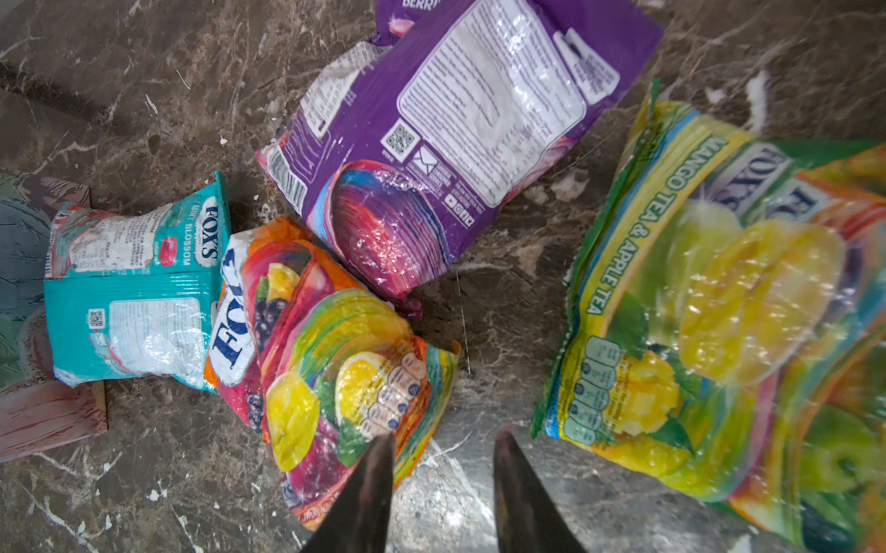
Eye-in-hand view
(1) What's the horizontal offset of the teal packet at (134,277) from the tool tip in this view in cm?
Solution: 19.7cm left
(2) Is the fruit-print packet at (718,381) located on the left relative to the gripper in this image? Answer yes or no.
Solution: no
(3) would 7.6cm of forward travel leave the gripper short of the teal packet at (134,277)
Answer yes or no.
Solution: yes
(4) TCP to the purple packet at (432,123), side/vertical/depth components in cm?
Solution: 0.5cm left, then 8.3cm up, then 7.5cm forward
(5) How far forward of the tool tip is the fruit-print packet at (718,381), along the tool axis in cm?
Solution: 1.5cm
